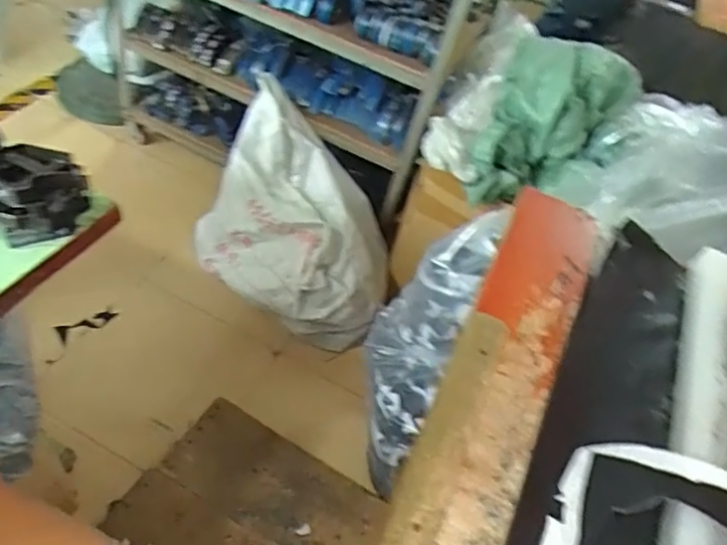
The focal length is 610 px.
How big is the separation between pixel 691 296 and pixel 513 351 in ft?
0.948

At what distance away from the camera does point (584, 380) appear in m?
0.681

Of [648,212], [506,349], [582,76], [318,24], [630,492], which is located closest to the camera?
[630,492]

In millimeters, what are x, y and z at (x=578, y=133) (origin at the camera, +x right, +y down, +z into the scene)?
(523, -339, 1531)

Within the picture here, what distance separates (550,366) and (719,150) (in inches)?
25.02

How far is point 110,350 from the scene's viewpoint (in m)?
1.650

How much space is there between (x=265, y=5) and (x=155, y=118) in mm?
627

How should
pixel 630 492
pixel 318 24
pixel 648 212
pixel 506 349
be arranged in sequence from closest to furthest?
pixel 630 492 → pixel 506 349 → pixel 648 212 → pixel 318 24

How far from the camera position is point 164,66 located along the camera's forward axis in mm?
1882

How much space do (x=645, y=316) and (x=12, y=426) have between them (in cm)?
91.1

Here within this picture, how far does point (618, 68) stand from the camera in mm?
1484

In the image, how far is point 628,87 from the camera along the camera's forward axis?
150.6cm

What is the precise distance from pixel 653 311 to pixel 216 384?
126.9 centimetres

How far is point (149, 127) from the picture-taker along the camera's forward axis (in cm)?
204.5

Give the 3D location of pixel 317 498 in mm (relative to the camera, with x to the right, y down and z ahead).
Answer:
(-109, 533, 1438)

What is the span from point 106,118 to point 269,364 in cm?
106.3

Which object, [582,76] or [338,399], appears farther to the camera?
[338,399]

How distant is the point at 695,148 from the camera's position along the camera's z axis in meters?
1.082

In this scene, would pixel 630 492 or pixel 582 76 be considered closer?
pixel 630 492

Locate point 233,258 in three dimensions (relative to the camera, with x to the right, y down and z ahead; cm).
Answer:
(-38.3, -4.2, 177.5)

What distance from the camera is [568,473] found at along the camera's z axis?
0.602 meters

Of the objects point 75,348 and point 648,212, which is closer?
point 648,212

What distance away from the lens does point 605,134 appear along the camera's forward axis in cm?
152.6
